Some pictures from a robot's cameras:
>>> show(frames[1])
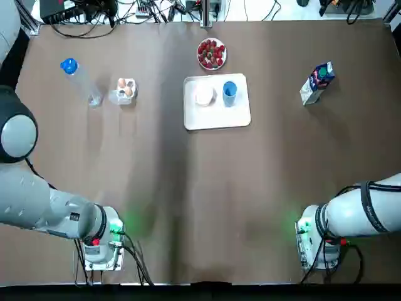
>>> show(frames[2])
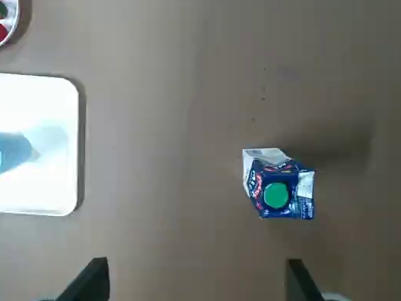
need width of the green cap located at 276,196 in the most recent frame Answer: 3.3 centimeters
